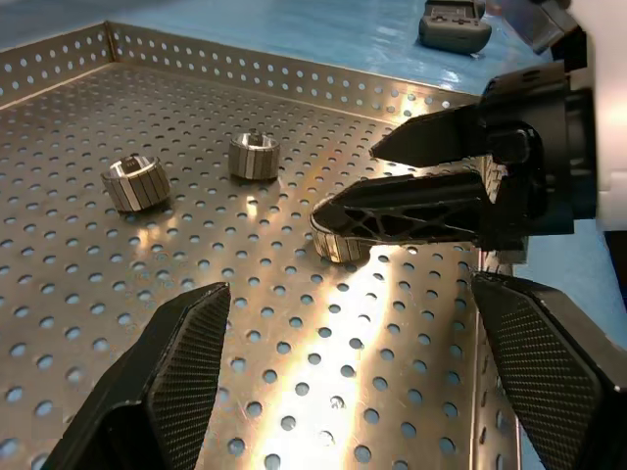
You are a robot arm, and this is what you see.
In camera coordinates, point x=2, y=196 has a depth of 24.4 cm.
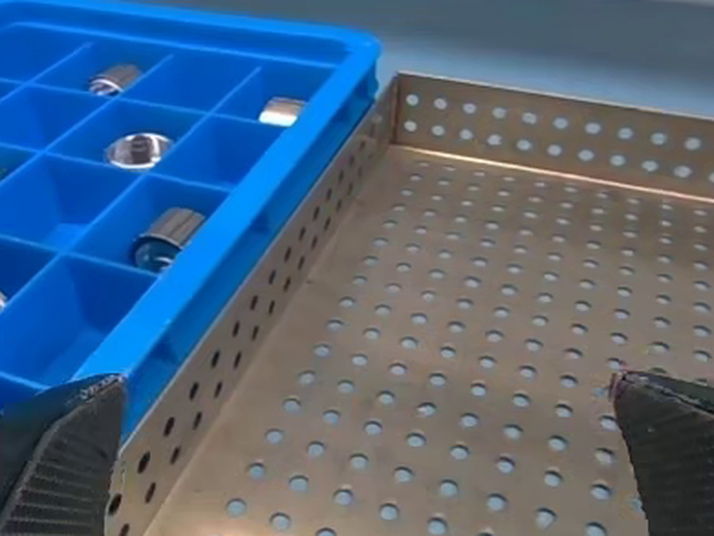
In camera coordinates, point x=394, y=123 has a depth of 42.8 cm.
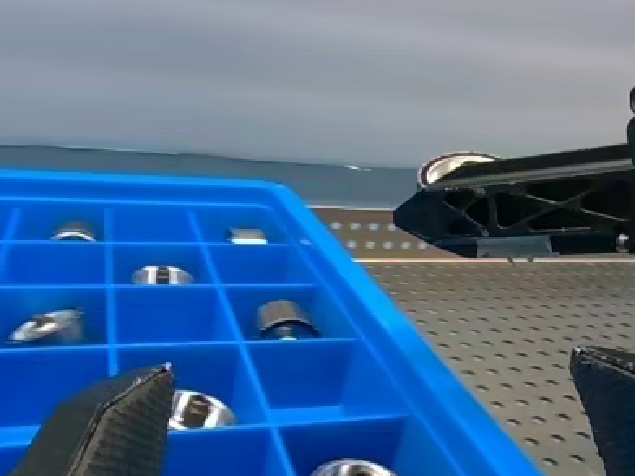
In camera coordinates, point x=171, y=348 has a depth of 24.5 cm.
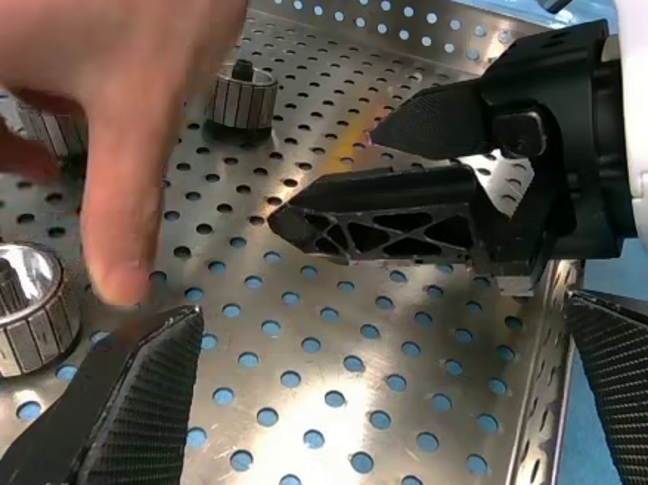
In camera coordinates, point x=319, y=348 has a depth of 19.7 cm.
